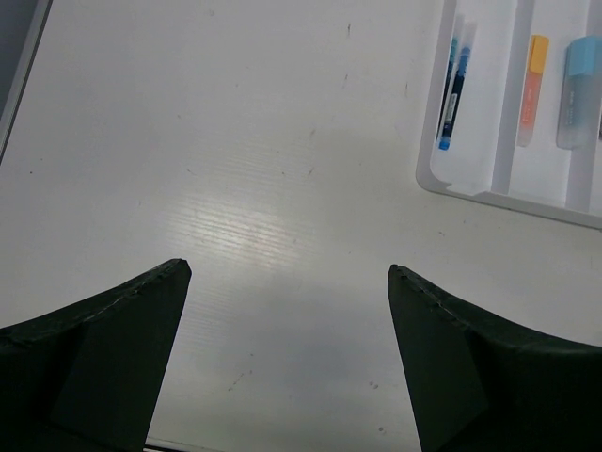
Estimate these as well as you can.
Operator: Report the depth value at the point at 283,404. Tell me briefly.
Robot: Around 13.3 inches.
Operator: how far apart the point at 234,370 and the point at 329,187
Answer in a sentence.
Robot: My estimate is 7.6 inches.
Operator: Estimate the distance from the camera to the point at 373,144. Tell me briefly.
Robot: Roughly 14.6 inches from the viewpoint.
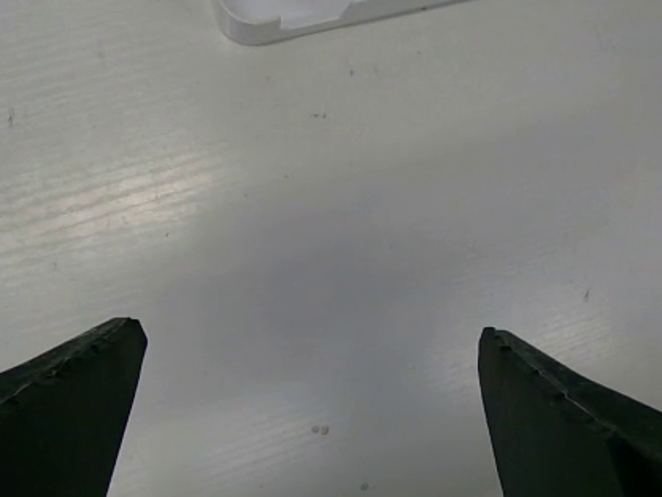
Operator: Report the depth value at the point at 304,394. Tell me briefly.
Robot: Around 12.6 inches.
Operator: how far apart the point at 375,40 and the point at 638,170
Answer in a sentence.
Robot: My estimate is 6.5 inches.
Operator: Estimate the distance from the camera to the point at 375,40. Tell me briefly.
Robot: Roughly 12.4 inches from the viewpoint.
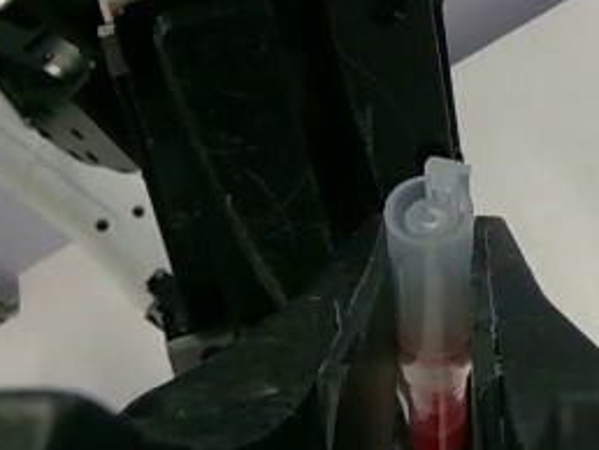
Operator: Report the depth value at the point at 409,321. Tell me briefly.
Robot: Around 5.2 inches.
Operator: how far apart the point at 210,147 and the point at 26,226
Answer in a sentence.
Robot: My estimate is 27.8 inches.
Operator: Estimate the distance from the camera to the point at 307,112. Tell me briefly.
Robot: Roughly 7.3 inches from the viewpoint.
